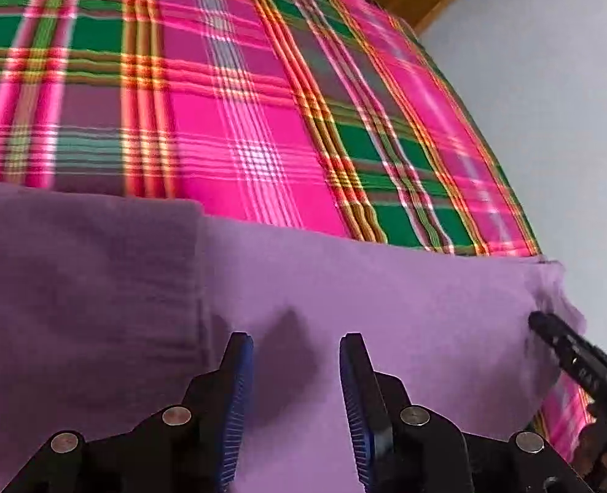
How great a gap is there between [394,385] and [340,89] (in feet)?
0.92

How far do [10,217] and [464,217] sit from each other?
335 mm

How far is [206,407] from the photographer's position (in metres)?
0.08

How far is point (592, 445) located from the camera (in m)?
0.21

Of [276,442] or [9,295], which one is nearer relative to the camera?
[9,295]

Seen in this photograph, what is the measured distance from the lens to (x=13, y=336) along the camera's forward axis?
0.317 ft

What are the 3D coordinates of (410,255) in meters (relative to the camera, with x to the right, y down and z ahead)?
(0.065, 0.005, 0.227)

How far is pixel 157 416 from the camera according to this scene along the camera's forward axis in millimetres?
75

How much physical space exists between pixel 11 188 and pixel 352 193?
0.20 metres

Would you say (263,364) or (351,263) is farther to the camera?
(351,263)

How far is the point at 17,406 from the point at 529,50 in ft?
4.19

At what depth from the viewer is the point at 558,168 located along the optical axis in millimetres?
877

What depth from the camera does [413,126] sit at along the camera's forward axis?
0.36 metres

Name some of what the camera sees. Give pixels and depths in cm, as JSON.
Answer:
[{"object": "bed", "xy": [180, 70], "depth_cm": 21.9}, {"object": "purple cloth", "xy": [58, 315], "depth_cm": 10.8}]

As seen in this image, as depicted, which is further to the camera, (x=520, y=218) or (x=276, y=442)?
(x=520, y=218)

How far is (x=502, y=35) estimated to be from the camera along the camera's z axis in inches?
37.03

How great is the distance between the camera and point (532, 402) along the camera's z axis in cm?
25.5

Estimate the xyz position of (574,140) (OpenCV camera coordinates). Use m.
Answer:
(0.749, -0.293, 0.821)
